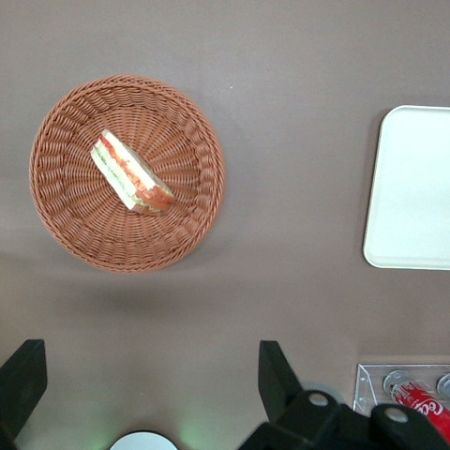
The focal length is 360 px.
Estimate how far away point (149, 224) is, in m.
0.598
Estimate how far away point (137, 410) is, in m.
0.685
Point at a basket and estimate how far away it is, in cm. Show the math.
Position in the image: (152, 116)
Opposite edges: (127, 75), (127, 272)
Span in pixels = 272 - 75 = 197 px
Actual span ~ 29.1 cm
Distance = focal length * actual span / span in pixels = 360 * 29.1 / 197 = 53.2 cm
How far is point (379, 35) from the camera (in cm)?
55.3
